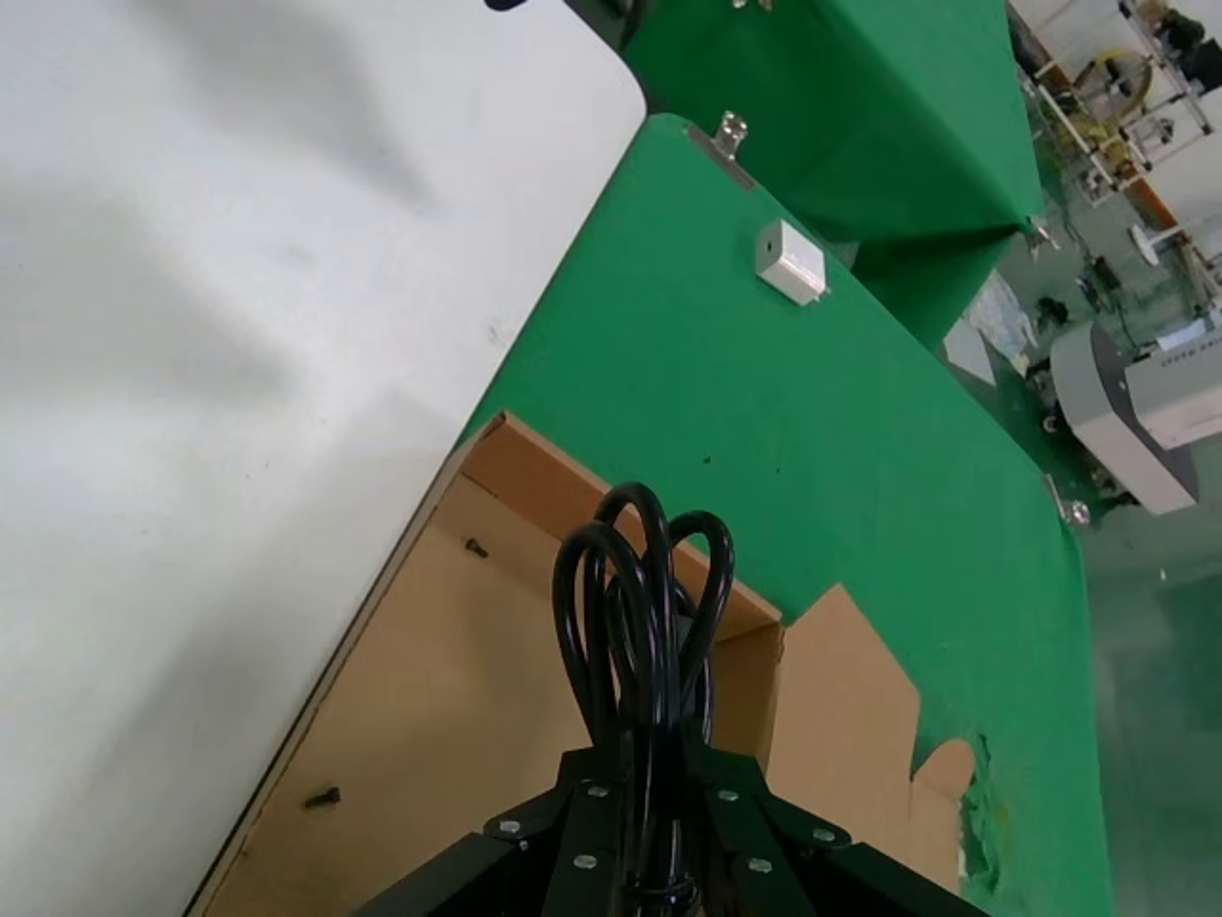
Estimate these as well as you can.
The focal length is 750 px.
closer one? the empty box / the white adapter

The empty box

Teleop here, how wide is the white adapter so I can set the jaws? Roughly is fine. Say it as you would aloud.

Sixty-eight millimetres

